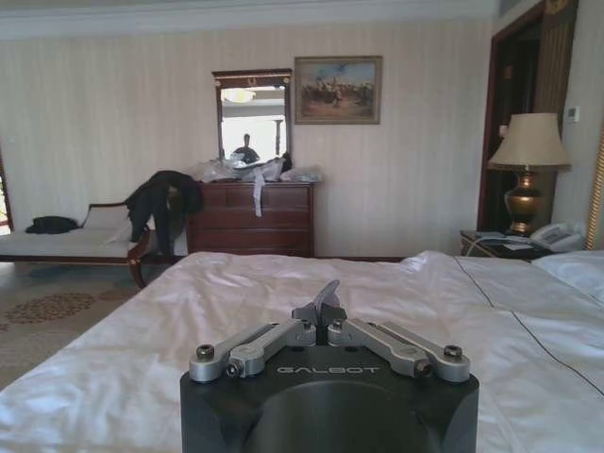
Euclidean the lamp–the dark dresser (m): 2.15
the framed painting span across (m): 0.81
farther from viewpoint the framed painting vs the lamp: framed painting
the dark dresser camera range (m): 3.31
